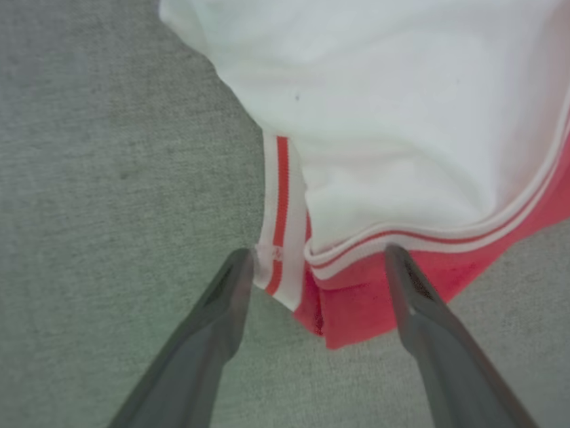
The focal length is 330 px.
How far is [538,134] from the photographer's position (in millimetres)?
103

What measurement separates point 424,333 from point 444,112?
69mm

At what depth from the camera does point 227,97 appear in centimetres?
10.8

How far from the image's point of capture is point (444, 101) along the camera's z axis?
99 mm

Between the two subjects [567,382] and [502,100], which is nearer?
[502,100]

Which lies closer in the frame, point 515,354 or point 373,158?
point 373,158

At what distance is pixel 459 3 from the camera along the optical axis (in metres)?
0.09

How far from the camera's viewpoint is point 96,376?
0.392ft

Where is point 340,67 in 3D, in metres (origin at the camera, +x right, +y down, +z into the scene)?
(0.016, -0.043, 0.096)

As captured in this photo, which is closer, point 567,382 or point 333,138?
point 333,138

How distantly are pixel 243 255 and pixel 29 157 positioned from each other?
0.07 meters

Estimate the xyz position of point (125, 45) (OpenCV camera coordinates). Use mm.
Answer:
(-50, -53, 107)

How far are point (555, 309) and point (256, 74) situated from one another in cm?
15.2

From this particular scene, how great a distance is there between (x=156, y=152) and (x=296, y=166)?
0.04m

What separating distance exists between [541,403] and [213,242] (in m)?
0.16

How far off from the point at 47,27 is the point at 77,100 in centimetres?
2.5

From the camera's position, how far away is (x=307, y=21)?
0.09m

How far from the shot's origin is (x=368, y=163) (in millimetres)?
101

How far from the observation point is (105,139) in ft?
0.36

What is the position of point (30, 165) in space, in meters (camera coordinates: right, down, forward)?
(-0.078, -0.015, 0.110)

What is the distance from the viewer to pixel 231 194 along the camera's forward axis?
0.364 feet
